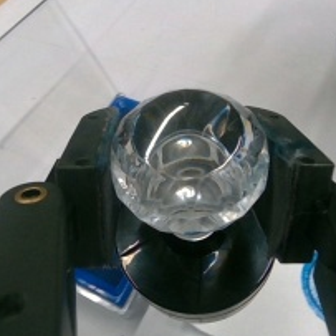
How far is the spot at pixel 95,292 from where the picture was taken?
1) 0.10 m
2) 0.19 m
3) 0.36 m
4) 0.68 m
2) 0.19 m
Which of the spot at pixel 7,114 or the spot at pixel 35,307 is the shorter distance from the camera?
1) the spot at pixel 35,307
2) the spot at pixel 7,114
1) the spot at pixel 35,307
I want to know how far the spot at pixel 43,178 is from the camera.
1) 0.50 m
2) 0.26 m
3) 0.13 m
2) 0.26 m
What's the distance from my viewpoint to the spot at pixel 311,50?
1) 0.46 m
2) 0.13 m
3) 0.30 m
4) 0.20 m
3) 0.30 m
how about the spot at pixel 318,310, is it farther than 0.1 m from the camera
1) Yes
2) No
1) Yes
How far does the camera sit from the spot at pixel 307,311?
1) 0.36 m
2) 0.19 m
3) 0.71 m
4) 0.10 m
2) 0.19 m
